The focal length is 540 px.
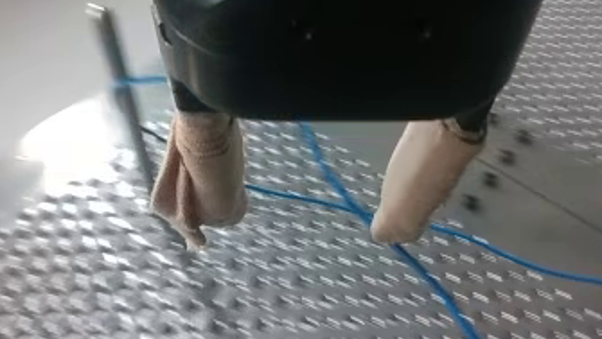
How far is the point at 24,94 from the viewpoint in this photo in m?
0.444

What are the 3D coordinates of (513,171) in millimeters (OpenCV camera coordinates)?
(166, 1, 434)

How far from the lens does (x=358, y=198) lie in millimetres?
403

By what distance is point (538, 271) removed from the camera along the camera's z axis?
37.8cm

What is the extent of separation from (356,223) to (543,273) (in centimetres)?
13.0

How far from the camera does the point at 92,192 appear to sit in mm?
386

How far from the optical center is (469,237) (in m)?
0.391

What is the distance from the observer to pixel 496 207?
0.410 meters

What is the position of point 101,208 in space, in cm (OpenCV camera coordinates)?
(-13.9, 2.8, 37.8)

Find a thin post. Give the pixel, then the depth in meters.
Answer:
(119, 94), 0.306 meters

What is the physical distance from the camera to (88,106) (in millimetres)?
438

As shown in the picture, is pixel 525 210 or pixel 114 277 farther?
pixel 525 210

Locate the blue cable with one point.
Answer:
(322,156)

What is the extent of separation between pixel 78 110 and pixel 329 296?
0.821 feet

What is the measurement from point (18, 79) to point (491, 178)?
39.3cm

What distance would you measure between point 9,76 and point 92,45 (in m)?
0.074

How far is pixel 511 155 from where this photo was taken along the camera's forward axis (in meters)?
0.444

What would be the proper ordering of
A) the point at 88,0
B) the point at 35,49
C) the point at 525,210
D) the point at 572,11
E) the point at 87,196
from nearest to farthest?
the point at 87,196, the point at 525,210, the point at 35,49, the point at 88,0, the point at 572,11

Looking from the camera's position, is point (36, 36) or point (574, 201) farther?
point (36, 36)
